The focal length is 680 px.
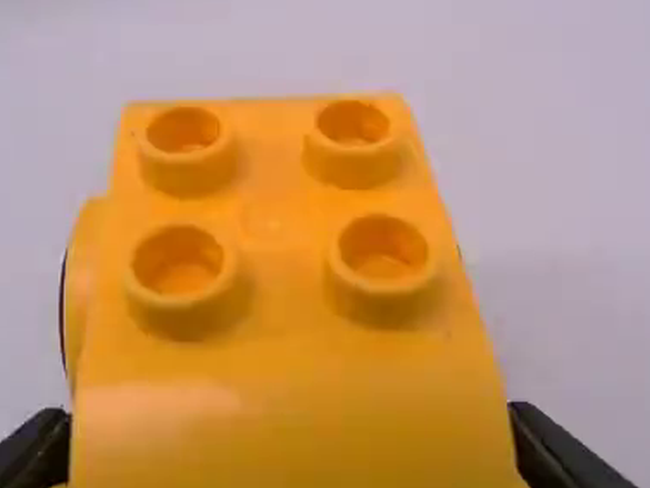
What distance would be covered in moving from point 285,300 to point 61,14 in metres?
0.21

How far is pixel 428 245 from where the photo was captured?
7.0 cm

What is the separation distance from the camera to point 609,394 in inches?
4.99

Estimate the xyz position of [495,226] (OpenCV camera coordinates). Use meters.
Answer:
(0.038, -0.004, 0.155)

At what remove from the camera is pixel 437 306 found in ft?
0.23

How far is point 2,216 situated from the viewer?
0.554 ft

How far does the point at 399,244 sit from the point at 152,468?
0.03 metres

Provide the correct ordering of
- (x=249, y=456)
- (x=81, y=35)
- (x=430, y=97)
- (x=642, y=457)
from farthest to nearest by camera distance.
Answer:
(x=81, y=35) → (x=430, y=97) → (x=642, y=457) → (x=249, y=456)

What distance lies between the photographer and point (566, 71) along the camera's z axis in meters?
0.19

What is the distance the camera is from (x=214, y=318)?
6.5 centimetres

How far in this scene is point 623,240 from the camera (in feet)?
0.49

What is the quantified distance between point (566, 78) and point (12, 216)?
0.15 meters

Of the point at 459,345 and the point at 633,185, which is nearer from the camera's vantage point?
the point at 459,345

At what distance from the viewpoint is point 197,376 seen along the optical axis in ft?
0.20

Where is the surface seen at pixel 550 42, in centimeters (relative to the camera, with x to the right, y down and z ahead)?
(6.7, -6.0, 19.9)

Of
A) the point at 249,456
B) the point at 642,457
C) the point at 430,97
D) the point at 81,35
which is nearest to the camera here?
the point at 249,456

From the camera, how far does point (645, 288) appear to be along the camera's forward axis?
5.56 inches

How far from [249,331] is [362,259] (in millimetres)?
15

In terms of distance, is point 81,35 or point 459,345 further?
point 81,35

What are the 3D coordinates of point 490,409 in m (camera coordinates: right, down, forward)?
(0.015, 0.015, 0.063)

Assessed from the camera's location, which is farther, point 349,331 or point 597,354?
point 597,354

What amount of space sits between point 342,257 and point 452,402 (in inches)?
0.68

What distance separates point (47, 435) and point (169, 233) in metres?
0.03
